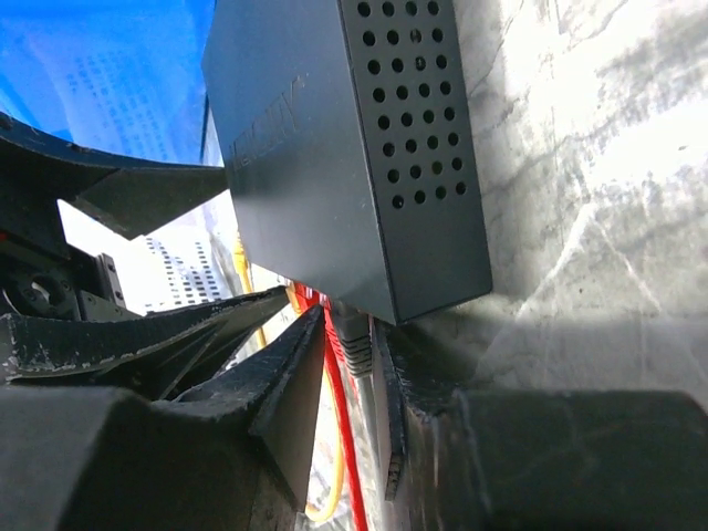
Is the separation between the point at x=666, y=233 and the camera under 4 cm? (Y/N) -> N
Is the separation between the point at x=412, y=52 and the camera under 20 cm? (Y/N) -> Y
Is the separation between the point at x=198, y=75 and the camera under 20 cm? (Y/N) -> N
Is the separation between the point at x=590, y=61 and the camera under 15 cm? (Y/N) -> Y
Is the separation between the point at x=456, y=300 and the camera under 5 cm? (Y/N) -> N
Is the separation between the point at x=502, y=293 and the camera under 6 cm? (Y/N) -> N
